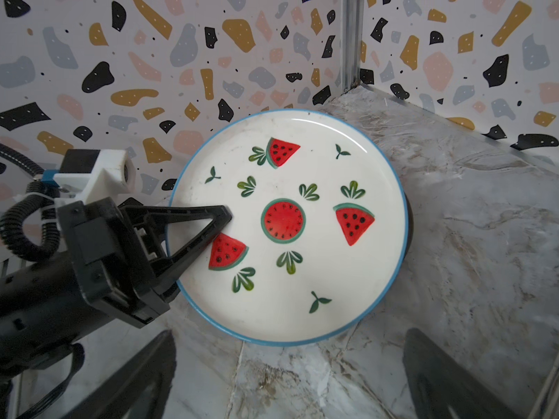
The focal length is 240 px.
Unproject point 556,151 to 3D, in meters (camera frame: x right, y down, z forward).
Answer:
(0.417, -0.082, 0.331)

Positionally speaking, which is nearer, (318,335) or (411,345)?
(411,345)

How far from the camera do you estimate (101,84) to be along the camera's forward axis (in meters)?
0.364

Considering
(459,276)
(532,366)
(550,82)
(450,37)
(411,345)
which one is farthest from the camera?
(450,37)

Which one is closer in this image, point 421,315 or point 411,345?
point 411,345

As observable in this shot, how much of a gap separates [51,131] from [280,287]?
0.416 meters

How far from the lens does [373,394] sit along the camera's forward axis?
0.218 meters

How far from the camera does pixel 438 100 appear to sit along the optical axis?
440mm

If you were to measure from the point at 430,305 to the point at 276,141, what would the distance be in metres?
0.238

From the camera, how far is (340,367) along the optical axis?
0.236m

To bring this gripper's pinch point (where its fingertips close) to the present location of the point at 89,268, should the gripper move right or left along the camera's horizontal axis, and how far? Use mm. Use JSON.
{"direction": "left", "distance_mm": 112}

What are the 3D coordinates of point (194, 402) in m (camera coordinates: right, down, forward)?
(-0.087, 0.185, 0.246)

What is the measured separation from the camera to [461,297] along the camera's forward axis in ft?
0.817

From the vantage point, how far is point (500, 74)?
344 mm

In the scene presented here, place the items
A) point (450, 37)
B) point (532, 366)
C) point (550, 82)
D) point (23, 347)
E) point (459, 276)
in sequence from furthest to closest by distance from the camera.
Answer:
point (450, 37) → point (550, 82) → point (459, 276) → point (532, 366) → point (23, 347)

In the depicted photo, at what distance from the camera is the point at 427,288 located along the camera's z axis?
26.1 cm

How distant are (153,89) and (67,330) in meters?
0.365

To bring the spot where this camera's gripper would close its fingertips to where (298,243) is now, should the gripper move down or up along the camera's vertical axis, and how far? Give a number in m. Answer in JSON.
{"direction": "up", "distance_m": 0.022}

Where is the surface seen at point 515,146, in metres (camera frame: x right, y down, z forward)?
(0.395, -0.099, 0.372)

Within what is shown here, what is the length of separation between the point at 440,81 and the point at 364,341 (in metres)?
0.448

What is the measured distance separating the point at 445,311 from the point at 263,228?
0.214m

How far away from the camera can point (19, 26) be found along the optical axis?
29.8 cm

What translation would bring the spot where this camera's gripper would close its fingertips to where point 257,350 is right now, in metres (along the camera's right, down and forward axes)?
(-0.027, 0.096, 0.167)

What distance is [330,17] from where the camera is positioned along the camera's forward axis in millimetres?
483

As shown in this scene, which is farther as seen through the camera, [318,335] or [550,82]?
[550,82]

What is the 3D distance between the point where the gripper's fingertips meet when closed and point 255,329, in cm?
9.2

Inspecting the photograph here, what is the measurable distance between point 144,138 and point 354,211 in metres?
0.402
